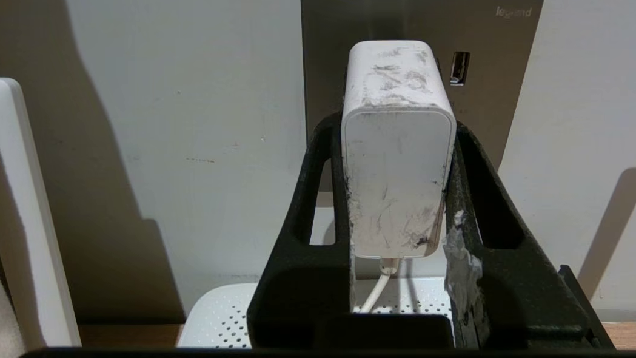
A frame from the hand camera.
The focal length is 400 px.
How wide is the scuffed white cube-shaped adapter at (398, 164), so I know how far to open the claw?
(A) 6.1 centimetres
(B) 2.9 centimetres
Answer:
(B)
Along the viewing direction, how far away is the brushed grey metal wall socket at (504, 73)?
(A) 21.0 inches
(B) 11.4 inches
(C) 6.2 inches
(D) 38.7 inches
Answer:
(C)
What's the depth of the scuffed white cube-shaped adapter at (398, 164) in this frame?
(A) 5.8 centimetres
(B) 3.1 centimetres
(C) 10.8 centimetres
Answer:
(C)
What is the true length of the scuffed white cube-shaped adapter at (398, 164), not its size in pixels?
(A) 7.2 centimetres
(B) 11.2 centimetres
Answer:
(A)
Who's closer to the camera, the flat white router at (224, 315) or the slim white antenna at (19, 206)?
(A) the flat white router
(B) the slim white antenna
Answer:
(B)
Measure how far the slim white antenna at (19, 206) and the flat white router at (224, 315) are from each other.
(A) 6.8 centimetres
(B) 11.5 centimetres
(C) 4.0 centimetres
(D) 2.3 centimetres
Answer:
(B)
